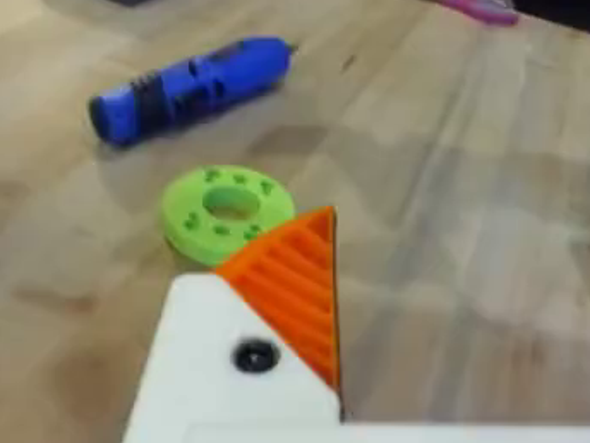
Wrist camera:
<question>how far behind point (146, 275), depth-wise, is point (6, 145)?</question>
<answer>8.1cm</answer>
<question>Measure the blue screwdriver at (189, 84) to point (391, 236), straight line.</question>
<answer>20.4cm</answer>
<question>How far does the camera sit from point (575, 229)?</question>
<answer>49.2cm</answer>
<question>Estimate the true distance between point (6, 145) and point (146, 275).</question>
<answer>17.0cm</answer>
